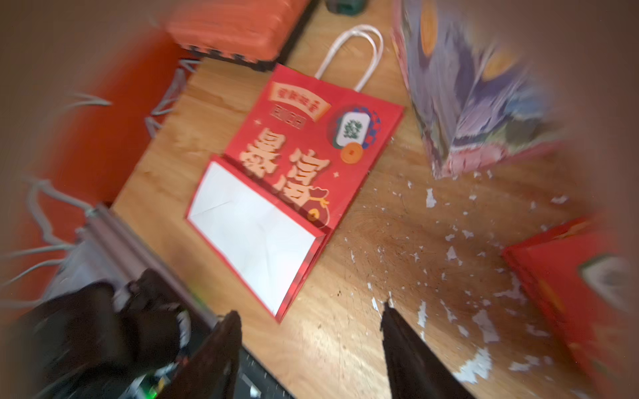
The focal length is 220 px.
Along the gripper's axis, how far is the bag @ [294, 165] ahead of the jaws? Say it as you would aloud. twenty-two centimetres
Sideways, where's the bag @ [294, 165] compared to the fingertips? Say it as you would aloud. left three centimetres
